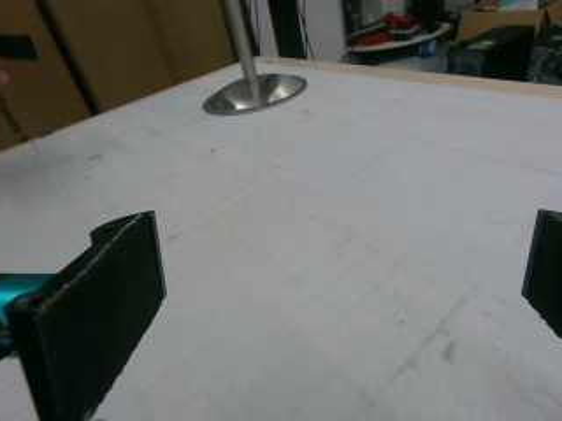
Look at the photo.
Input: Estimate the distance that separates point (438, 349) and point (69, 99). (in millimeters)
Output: Straight line: 1969 millimeters.
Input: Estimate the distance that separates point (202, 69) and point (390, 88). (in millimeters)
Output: Straight line: 1700 millimeters.
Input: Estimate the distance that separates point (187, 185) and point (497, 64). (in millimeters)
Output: Straight line: 1618 millimeters.
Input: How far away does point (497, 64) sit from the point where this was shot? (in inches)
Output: The depth is 59.2 inches.
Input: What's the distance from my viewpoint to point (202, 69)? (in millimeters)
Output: Around 1961 millimeters.
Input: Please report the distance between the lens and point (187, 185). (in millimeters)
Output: That's 347 millimeters.
